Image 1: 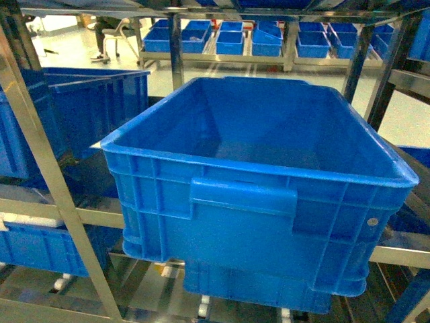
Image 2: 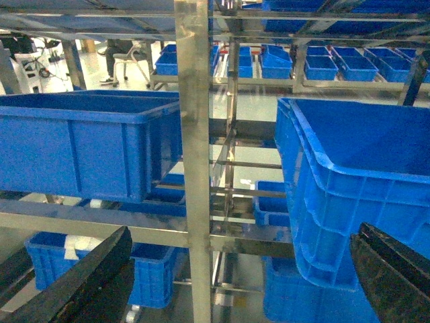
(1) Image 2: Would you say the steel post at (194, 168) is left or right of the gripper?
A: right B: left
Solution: B
